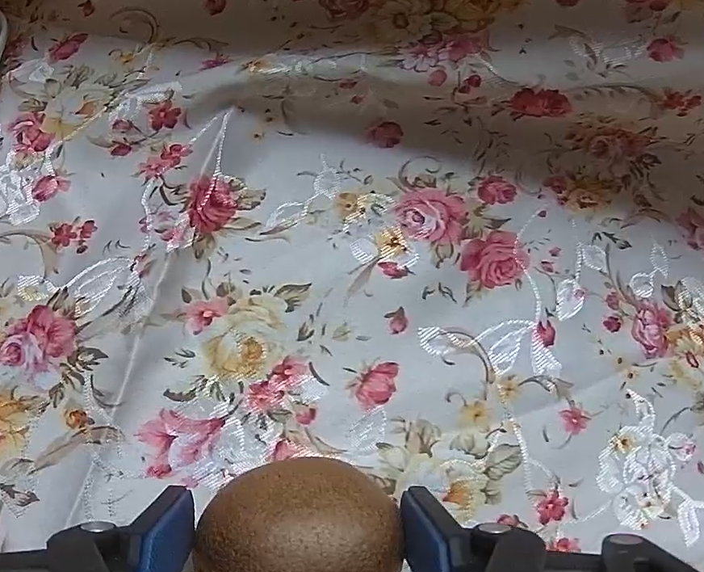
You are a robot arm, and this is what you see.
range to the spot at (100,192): 20.7 centimetres
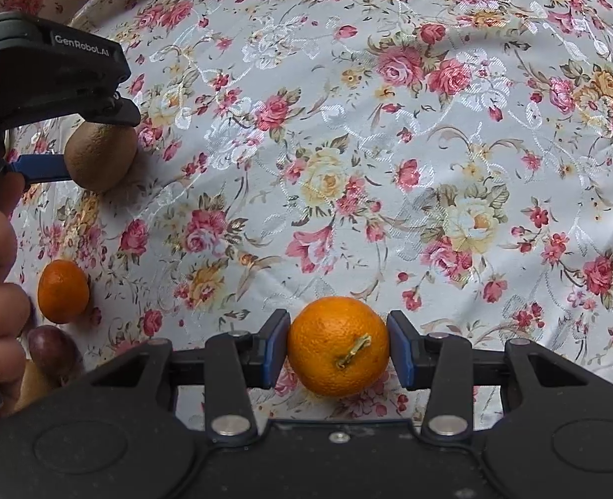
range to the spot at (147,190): 22.0 centimetres
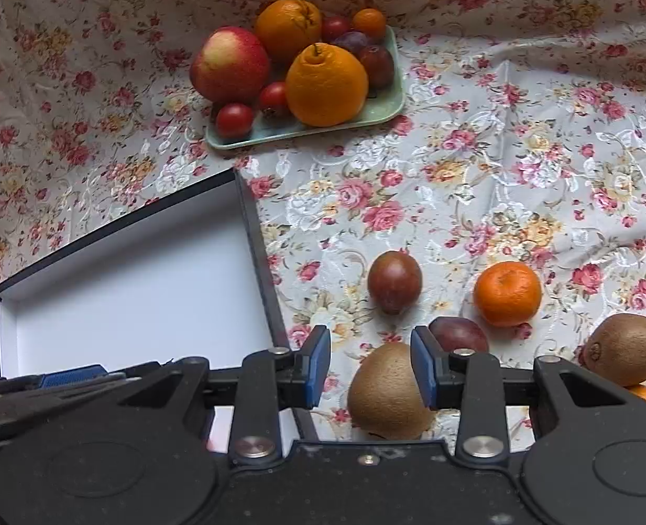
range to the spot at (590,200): 24.5 centimetres
